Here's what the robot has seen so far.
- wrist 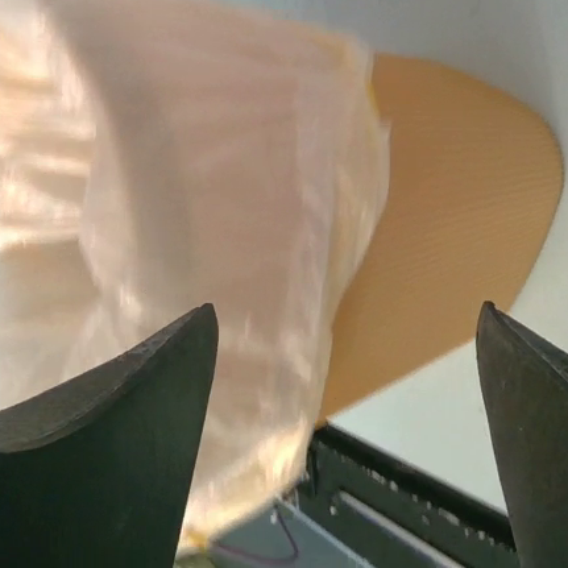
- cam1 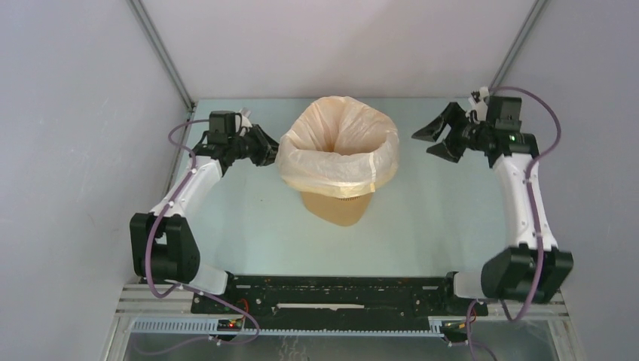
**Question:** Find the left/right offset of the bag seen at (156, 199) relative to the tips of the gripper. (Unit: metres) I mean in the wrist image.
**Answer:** 0.066 to the left

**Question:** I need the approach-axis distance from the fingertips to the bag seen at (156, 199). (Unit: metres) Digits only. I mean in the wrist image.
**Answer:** 0.058

